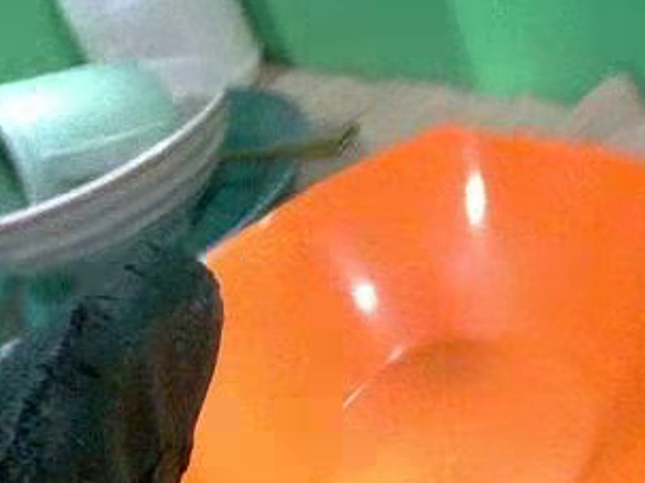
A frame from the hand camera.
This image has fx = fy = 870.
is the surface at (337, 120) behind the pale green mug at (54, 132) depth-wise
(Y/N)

Y.

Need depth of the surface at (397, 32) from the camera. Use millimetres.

Approximately 503 mm.

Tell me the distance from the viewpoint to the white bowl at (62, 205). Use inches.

Approximately 13.9 in.

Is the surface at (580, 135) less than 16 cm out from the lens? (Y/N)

N.

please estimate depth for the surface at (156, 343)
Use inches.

Approximately 3.4 in.

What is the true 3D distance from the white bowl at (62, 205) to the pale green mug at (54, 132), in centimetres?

Approximately 5.2 cm.

